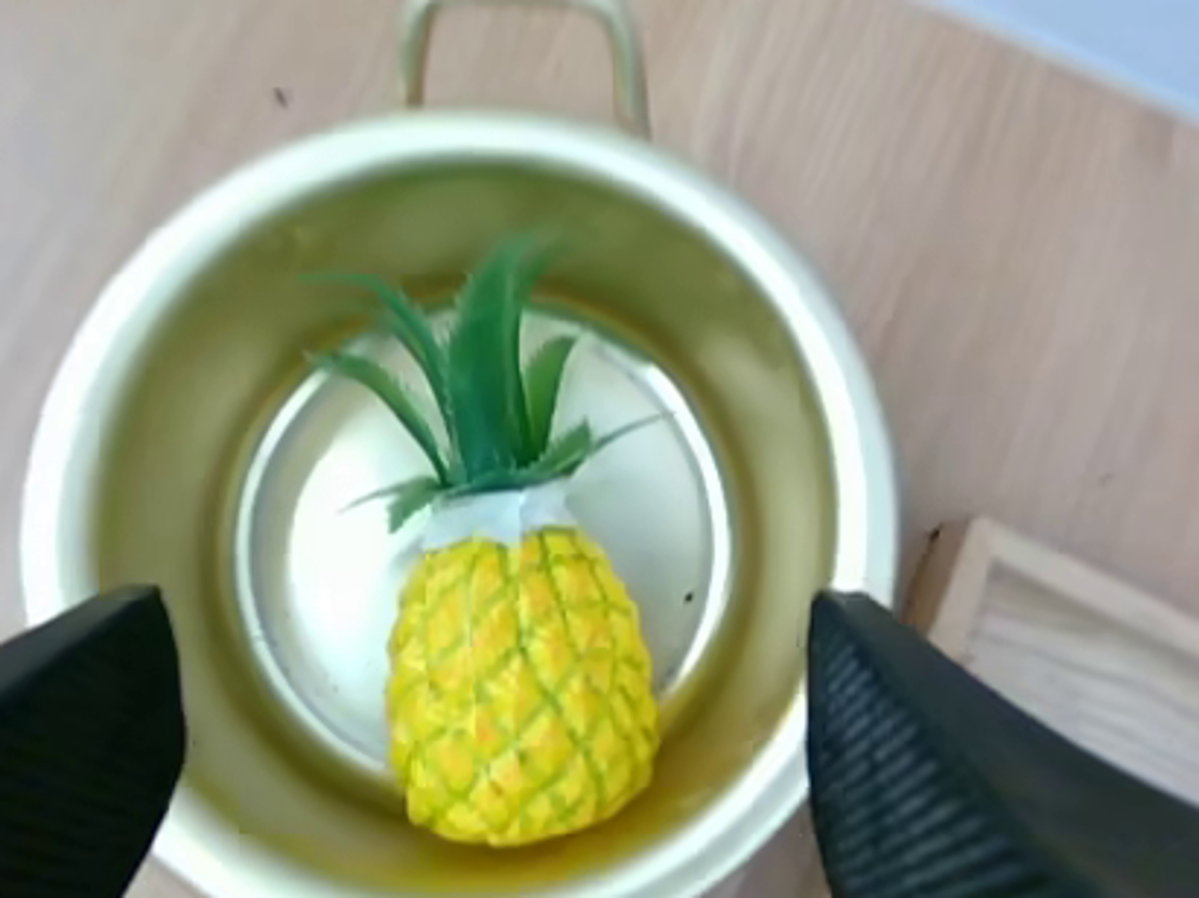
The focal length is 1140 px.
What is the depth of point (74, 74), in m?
0.342
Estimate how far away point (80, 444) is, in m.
0.230
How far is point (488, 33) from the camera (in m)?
0.355
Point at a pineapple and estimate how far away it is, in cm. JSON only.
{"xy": [517, 686], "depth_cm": 22.0}
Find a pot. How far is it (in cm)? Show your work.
Pixel: (199, 467)
Edges: (210, 187), (709, 888)
Span in pixels = √((709 - 210)² + (888 - 187)²) = 860 px
True span ≈ 17.7 cm
Distance from the camera = focal length × true span / span in pixels = 1140 × 17.7 / 860 = 23.5 cm
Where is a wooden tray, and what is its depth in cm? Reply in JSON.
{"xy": [1159, 692], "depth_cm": 28.6}
